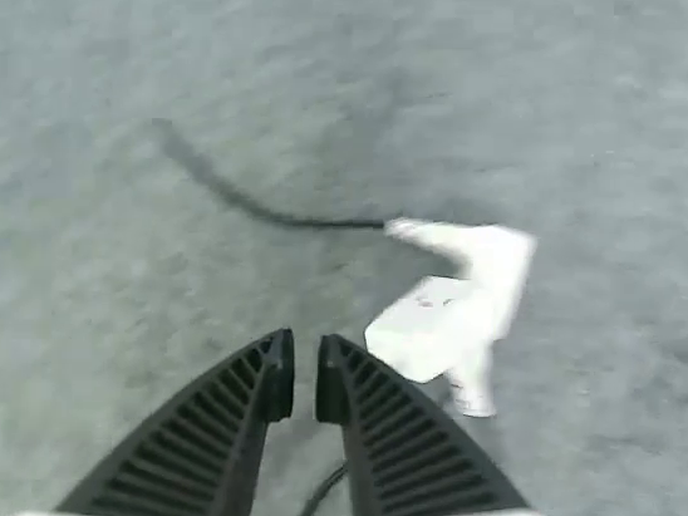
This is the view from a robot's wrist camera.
- depth reading for the surface at <620, 109> (cm): 28.6
- lens-to-surface at <207, 432> distance (cm): 9.8
- the surface at <0, 44> z distance from camera (cm): 27.4
